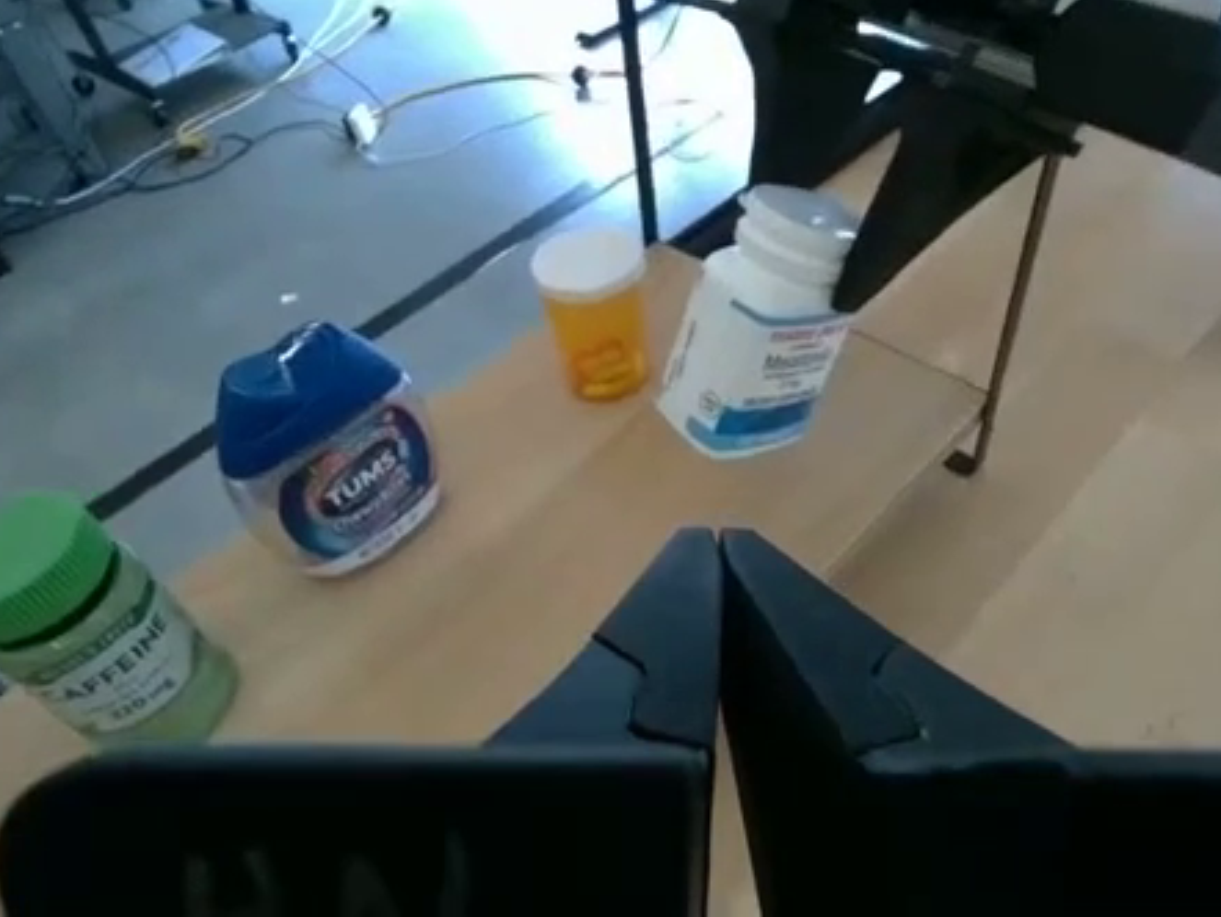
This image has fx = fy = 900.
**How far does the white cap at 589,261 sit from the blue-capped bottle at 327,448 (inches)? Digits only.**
5.3

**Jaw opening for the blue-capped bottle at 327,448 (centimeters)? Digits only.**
6.6

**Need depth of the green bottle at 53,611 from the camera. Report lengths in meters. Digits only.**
0.233

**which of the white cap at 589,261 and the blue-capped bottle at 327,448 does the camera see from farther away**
white cap

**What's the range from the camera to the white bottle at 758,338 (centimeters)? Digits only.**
27.9

